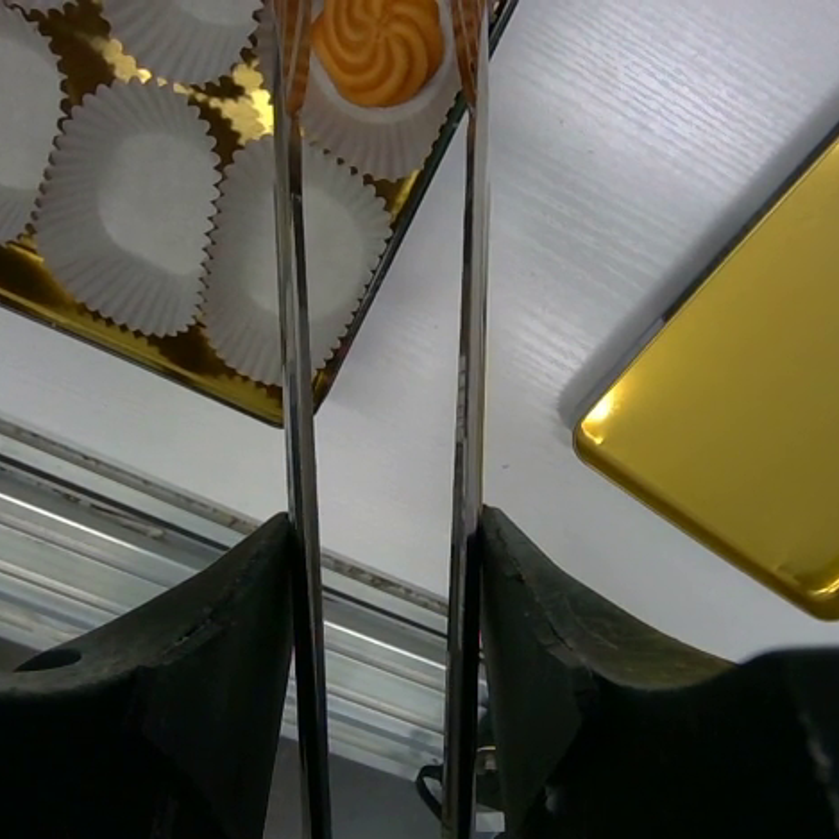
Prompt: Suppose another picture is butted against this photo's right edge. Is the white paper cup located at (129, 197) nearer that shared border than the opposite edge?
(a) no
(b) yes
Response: (a)

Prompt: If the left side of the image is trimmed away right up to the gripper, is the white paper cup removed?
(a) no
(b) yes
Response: (b)

